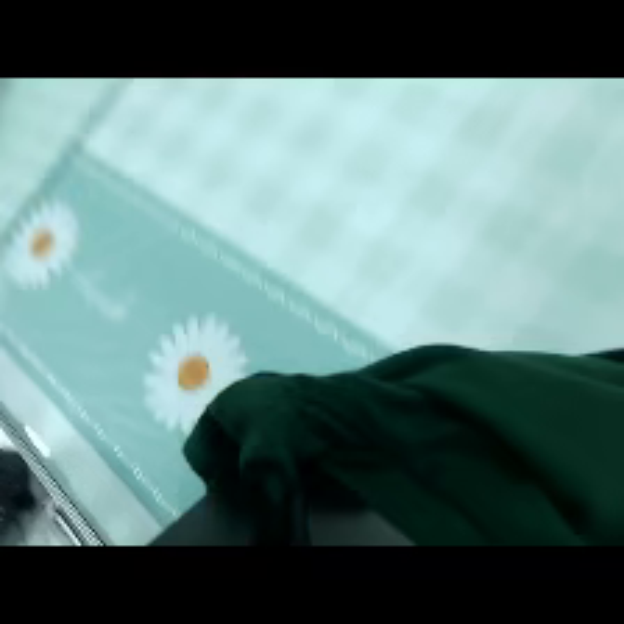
Prompt: quick check: the surface at (62, 508) or the surface at (40, 168) closer to cam? Format: JSON
Response: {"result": "surface at (62, 508)"}

Prompt: How far apart are the surface at (427, 332) and the surface at (346, 115) in real space, point to point in inches? No need to be exact. Format: JSON
Response: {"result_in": 9}

Prompt: How far do you reckon the surface at (62, 137) is from the surface at (62, 508) in inches? No need to be exact. Format: JSON
Response: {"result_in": 18}

Prompt: What's the z-distance of the surface at (104, 266) from the camera in inches? No need to be exact. Format: JSON
Response: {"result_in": 28}

Prompt: Tell me the distance between the surface at (104, 266) and the surface at (40, 168). (in inches) No need to be exact. Format: JSON
Response: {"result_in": 8}

Prompt: Could you check if the surface at (346, 115) is closer to the camera than 10in? Format: JSON
Response: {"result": false}

Prompt: What's the depth of the surface at (62, 137) in this frame in inches? No need to be exact. Format: JSON
Response: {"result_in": 32}

Prompt: What is the distance between the camera and the surface at (427, 332) in inches? No need to be exact. Format: JSON
Response: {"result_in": 21}

